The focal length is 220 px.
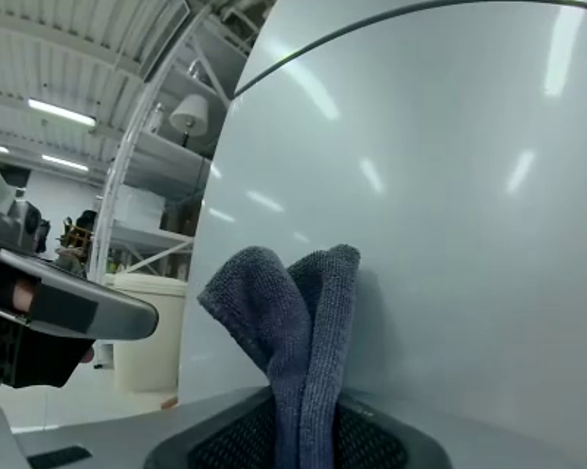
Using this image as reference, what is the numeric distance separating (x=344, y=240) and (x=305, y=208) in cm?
3.9

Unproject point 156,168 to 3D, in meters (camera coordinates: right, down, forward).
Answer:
(-0.811, -0.419, 1.241)

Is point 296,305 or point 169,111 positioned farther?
point 169,111

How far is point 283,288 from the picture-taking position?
94 millimetres

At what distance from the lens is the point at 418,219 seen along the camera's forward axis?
0.330ft

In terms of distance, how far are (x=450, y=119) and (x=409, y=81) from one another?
4.2 centimetres

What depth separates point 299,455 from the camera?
2.46 inches

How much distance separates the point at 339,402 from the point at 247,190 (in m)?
0.173

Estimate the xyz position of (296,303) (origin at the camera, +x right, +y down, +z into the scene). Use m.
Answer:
(0.001, 0.029, 0.092)

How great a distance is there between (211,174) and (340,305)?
228mm

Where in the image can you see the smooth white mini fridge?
(527, 221)

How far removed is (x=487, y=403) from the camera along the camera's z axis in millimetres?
56

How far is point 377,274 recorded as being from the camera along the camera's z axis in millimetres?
105

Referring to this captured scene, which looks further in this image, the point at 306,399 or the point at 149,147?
the point at 149,147

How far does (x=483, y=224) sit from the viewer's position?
8.2 centimetres

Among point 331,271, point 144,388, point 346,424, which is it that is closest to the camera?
point 346,424

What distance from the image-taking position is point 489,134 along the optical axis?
8.9cm

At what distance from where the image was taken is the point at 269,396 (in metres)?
0.079
